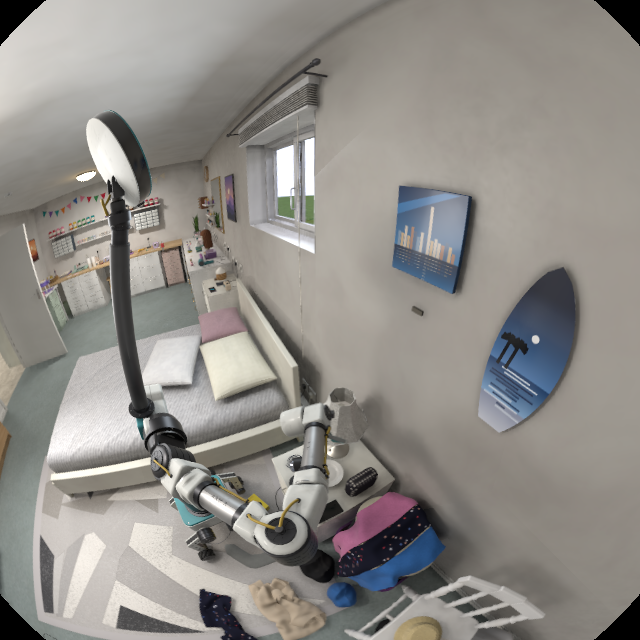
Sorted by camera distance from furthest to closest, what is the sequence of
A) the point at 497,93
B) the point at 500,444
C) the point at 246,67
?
the point at 246,67 > the point at 500,444 > the point at 497,93

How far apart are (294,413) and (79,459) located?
1714 mm

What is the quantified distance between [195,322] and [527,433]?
3563 millimetres

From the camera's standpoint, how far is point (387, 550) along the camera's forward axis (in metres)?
0.64

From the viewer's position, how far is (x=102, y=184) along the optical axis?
3083 millimetres

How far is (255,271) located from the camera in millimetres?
2146

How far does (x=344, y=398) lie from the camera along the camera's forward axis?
3.561 feet

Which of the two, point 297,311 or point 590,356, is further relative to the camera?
point 297,311

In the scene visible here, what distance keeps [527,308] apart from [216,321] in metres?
2.21

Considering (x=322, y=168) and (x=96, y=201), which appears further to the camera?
(x=96, y=201)

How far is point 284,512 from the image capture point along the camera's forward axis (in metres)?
0.35

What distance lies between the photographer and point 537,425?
0.42 metres

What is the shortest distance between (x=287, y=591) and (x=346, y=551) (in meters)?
0.56

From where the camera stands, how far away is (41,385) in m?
1.80

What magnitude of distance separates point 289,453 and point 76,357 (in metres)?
3.50

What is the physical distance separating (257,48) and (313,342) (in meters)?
1.58

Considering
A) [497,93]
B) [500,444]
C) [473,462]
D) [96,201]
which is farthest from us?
[96,201]

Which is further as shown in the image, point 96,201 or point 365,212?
point 96,201

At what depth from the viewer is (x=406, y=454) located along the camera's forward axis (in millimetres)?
930

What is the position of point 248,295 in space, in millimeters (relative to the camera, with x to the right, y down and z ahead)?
(-615, -211, 2120)

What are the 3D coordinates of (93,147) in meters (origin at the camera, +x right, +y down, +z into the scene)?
(-0.472, -0.359, 0.286)

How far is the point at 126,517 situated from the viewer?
990 mm

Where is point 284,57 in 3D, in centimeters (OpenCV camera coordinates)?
(-17.1, -126.5, 74.5)
